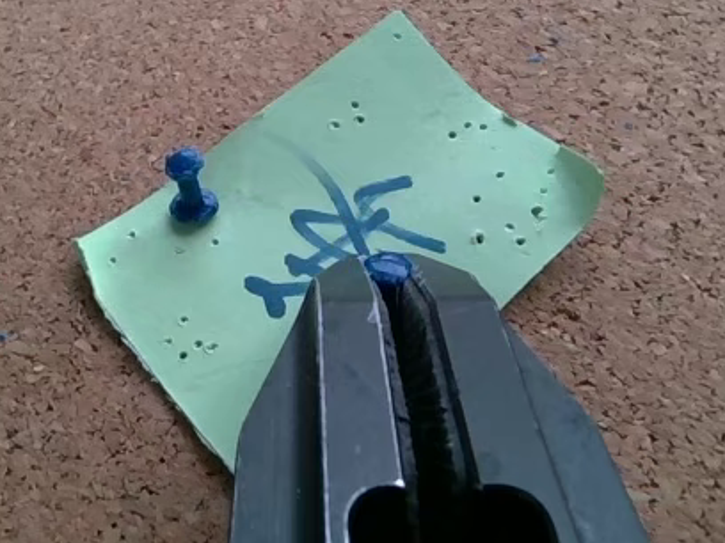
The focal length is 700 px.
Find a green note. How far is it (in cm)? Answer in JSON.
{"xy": [381, 142], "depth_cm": 12.0}
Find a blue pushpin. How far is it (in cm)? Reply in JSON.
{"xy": [194, 204], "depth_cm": 11.3}
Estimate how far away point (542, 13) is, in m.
0.13
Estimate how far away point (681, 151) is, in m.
0.12
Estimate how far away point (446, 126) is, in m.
0.12
